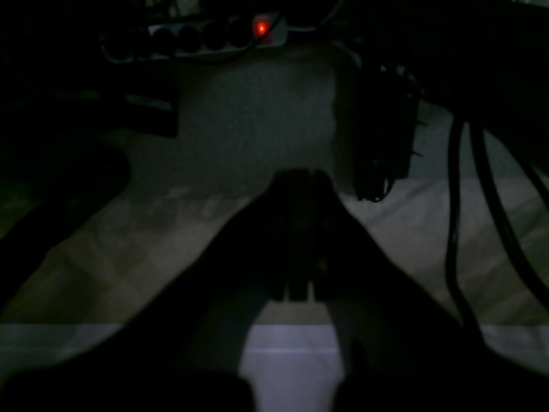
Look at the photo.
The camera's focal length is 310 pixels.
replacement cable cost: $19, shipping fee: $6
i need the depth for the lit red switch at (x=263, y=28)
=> Its depth is about 47.7 centimeters.
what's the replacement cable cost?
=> The replacement cable costs $19.
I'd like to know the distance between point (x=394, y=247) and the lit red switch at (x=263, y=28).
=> It comes to 64.8 centimeters.
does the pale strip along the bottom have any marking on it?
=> Yes, a thin lighter line runs across it from side to side.
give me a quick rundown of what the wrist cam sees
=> It's a very dark view of a floor area with a power strip at the top and black cables hanging on the right. A dark silhouette, likely the gripper, fills the lower middle. A paler strip runs along the bottom.
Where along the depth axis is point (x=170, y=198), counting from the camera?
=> Close to 84.7 centimeters.
